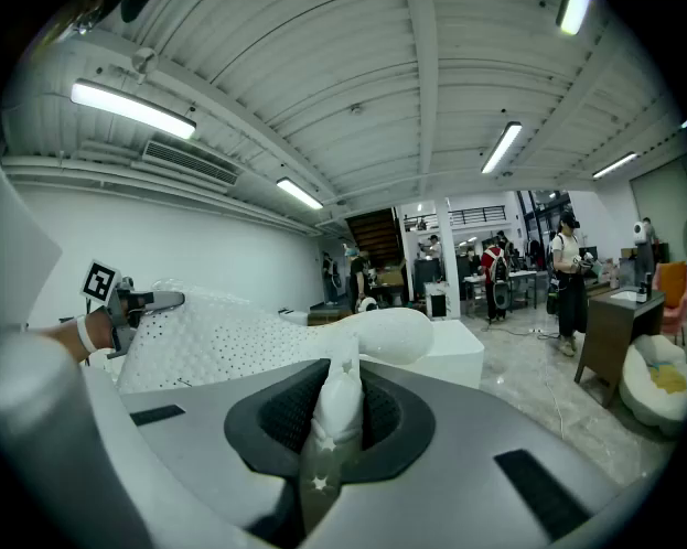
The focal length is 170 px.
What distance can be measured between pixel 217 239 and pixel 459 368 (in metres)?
3.47

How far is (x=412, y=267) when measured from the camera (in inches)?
149.04

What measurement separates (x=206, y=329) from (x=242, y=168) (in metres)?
2.25

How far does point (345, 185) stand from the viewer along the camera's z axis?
3.03 metres

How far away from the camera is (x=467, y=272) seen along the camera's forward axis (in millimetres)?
3329

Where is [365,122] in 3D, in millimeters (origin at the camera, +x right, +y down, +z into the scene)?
(266, -1764, 1554)

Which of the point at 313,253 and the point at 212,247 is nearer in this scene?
the point at 212,247

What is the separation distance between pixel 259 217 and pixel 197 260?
135.7 centimetres

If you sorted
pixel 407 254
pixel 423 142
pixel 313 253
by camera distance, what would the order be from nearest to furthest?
pixel 423 142, pixel 407 254, pixel 313 253

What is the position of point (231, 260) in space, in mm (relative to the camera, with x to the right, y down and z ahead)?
(-1977, -249, 2606)

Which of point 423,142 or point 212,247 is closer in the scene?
point 423,142

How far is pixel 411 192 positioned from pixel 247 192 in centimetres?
337.3

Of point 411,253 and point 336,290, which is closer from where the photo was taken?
point 411,253

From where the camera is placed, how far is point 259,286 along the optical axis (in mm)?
3135

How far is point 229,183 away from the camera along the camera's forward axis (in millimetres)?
1860

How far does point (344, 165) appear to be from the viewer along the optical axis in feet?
7.83

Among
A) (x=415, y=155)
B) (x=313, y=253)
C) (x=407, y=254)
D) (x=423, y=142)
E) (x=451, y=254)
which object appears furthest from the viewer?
(x=313, y=253)

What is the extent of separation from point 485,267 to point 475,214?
3809 mm

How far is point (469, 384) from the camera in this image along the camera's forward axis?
0.88 meters

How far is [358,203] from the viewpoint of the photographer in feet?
12.48

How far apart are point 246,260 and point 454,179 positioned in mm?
4540

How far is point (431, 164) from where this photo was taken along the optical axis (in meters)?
2.47

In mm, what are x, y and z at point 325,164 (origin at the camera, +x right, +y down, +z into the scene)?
(-263, -1689, 2301)
